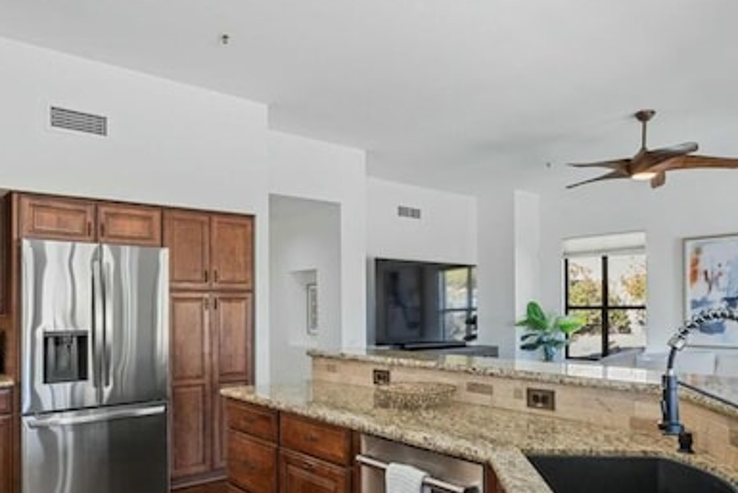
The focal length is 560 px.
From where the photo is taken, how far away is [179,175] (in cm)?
414

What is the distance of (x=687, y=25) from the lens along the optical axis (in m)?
3.37

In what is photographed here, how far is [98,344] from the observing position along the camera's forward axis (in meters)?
3.50

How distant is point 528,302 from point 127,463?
543cm

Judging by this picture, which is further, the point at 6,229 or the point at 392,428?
the point at 6,229

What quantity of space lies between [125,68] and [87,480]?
2.72m

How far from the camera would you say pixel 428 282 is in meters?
6.68

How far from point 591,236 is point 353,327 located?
3574 millimetres

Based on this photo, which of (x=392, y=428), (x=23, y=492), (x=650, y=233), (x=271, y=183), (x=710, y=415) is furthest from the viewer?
(x=650, y=233)

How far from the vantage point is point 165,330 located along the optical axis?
380cm

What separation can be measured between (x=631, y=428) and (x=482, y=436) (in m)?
0.54

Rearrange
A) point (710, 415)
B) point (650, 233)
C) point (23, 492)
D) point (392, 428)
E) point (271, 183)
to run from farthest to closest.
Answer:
point (650, 233)
point (271, 183)
point (23, 492)
point (392, 428)
point (710, 415)

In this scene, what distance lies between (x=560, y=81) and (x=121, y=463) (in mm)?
3959

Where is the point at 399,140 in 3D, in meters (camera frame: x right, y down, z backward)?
(0.29, -0.98, -5.51)

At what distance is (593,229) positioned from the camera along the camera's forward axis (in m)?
7.24

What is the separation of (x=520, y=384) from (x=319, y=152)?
3.65m

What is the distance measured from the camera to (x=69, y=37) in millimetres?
3498

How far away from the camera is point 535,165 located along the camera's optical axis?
6.47 meters

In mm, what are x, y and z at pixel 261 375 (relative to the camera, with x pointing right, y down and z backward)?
(-851, 1026, -4365)

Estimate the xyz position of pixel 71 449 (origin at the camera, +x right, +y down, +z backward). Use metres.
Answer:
(-1.82, 1.25, -3.32)

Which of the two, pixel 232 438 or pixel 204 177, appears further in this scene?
pixel 204 177

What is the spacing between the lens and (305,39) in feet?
11.6
